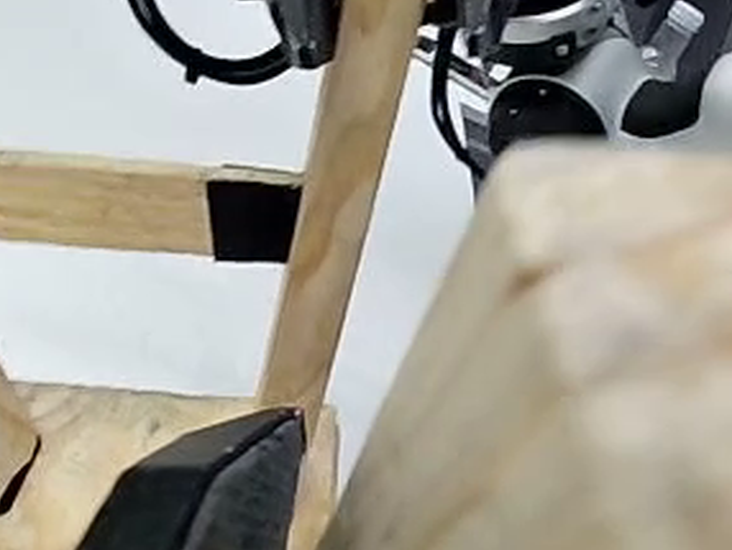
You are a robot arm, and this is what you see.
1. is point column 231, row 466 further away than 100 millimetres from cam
no
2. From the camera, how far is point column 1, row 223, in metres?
0.222 metres
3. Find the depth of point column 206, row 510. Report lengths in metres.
0.067 metres
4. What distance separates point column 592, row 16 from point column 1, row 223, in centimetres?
28.8 centimetres
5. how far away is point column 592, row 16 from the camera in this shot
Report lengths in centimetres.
39.0 centimetres
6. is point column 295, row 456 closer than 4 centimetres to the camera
no
